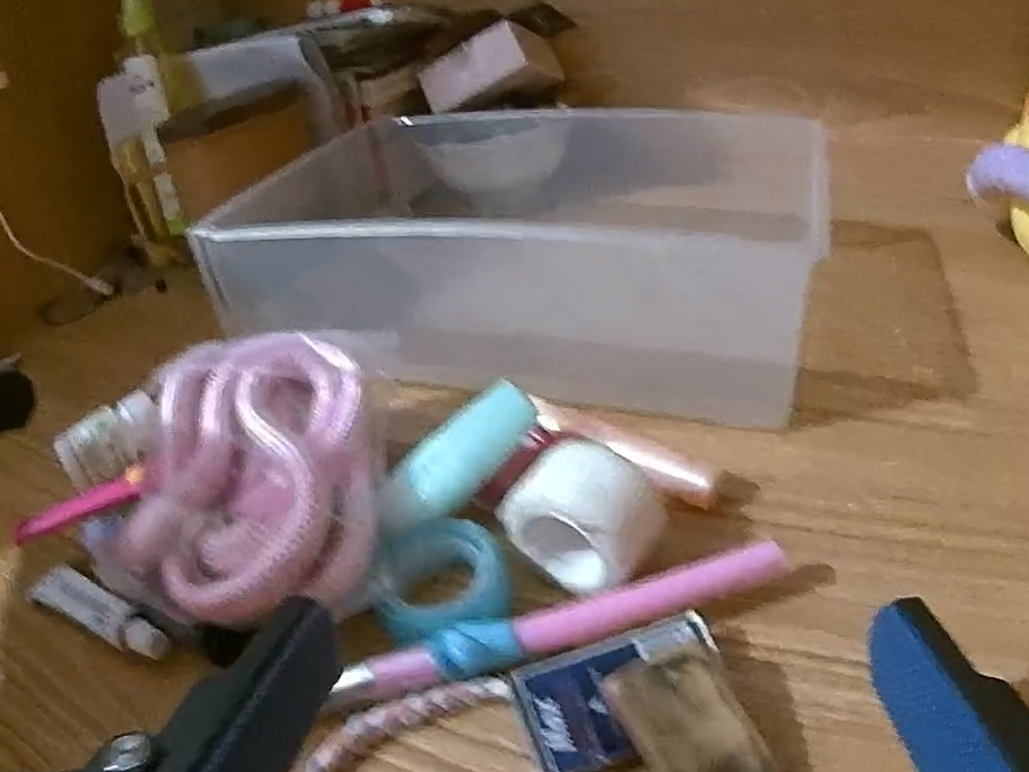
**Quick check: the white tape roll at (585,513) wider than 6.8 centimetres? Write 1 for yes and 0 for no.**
0

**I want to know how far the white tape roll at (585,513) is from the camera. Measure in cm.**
approximately 17.6 centimetres

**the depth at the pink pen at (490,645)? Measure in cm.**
approximately 16.4 centimetres

